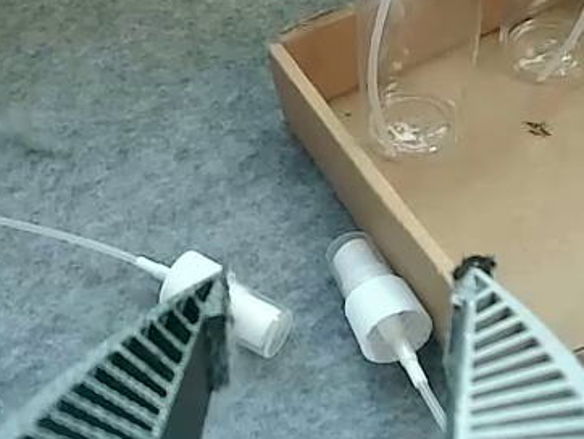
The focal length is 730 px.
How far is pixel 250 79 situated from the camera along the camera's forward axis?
32.1 cm

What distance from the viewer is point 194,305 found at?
0.123 meters

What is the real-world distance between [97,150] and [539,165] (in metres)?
0.176

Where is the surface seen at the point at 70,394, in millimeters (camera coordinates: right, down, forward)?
(-30, 24, 98)

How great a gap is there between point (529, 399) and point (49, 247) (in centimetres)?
21.9

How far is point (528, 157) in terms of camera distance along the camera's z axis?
278 millimetres

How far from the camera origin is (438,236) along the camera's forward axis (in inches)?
10.27

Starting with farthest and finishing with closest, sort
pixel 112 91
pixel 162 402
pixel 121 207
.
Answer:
pixel 112 91 → pixel 121 207 → pixel 162 402

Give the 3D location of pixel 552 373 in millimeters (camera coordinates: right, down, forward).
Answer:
(35, 20, 101)

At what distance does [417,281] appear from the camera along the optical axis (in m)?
0.226

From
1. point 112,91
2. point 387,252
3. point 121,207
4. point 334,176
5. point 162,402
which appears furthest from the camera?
point 112,91

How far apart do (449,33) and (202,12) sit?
149 millimetres

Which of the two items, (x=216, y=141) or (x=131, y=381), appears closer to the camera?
(x=131, y=381)

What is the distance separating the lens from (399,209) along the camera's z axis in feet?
0.719

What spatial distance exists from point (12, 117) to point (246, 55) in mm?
110

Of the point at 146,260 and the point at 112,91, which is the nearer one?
the point at 146,260

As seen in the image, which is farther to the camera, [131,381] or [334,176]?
[334,176]

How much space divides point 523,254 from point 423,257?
58 mm

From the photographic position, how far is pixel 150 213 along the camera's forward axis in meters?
0.281

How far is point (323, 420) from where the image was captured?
8.95 inches

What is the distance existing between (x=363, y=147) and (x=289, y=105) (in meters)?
0.033

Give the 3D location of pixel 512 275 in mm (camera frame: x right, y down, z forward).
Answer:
(73, 18, 249)

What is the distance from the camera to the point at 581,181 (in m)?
0.269
